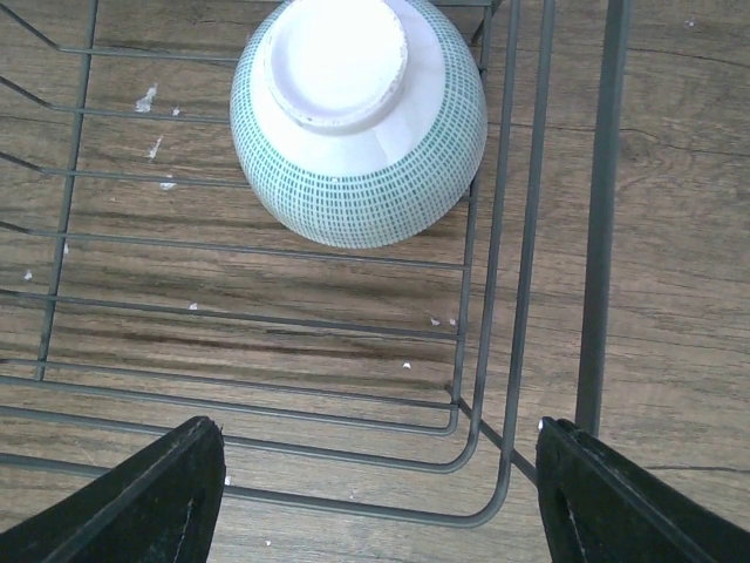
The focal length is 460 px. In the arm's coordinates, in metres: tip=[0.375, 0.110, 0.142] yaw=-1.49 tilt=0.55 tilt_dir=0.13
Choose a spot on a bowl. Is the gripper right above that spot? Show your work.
Bowl: at (358, 108)
Going straight down, the gripper lands at: (388, 380)
Gap right in the picture ≈ -0.007 m
Gap up in the picture ≈ 0.094 m
Picture right, in the arm's axes = (cos(yaw), sin(yaw)) = (cos(-1.49), sin(-1.49)) = (0.081, -0.997)
Picture up, in the arm's axes = (-sin(yaw), cos(yaw)) = (0.997, 0.081)
Move = gap right × picture right + gap up × picture up = -0.007 × (0.081, -0.997) + 0.094 × (0.997, 0.081) = (0.093, 0.015) m
Target = tip + move = (0.375, 0.110) + (0.093, 0.015) = (0.468, 0.125) m
Length of the move = √(0.093² + 0.015²) = 0.094 m
Lined up (within 0.02 m)? 0.094 ≥ 0.02, so no
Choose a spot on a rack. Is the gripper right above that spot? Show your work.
Rack: at (457, 407)
Going straight down, the gripper lands at: (388, 380)
Gap right in the picture ≈ 0.033 m
Gap up in the picture ≈ -0.013 m
Picture right, in the arm's axes = (cos(yaw), sin(yaw)) = (cos(-1.49), sin(-1.49)) = (0.081, -0.997)
Picture up, in the arm's axes = (-sin(yaw), cos(yaw)) = (0.997, 0.081)
Move = gap right × picture right + gap up × picture up = 0.033 × (0.081, -0.997) + (-0.013) × (0.997, 0.081) = (-0.010, -0.034) m
Target = tip + move = (0.375, 0.110) + (-0.010, -0.034) = (0.365, 0.076) m
Length of the move = √((-0.010)² + (-0.034)²) = 0.035 m
Lined up (within 0.02 m)? 0.035 ≥ 0.02, so no
